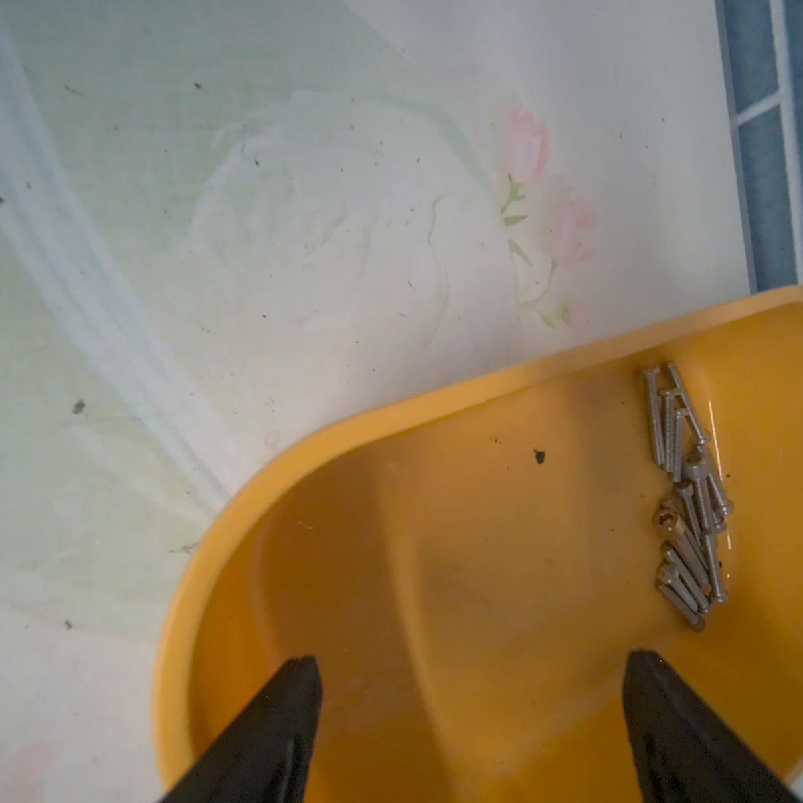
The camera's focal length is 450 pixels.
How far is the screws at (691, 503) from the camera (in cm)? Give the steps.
True span ≈ 11.7 cm
Endpoints: (684, 385), (699, 630)
Span in pixels = √((699 - 684)² + (630 - 385)²) = 245 px
Depth = focal length · true span / span in pixels = 450 · 11.7 / 245 = 21.5 cm
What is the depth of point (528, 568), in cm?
19.2
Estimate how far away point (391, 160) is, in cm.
16.3
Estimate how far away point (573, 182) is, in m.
0.202
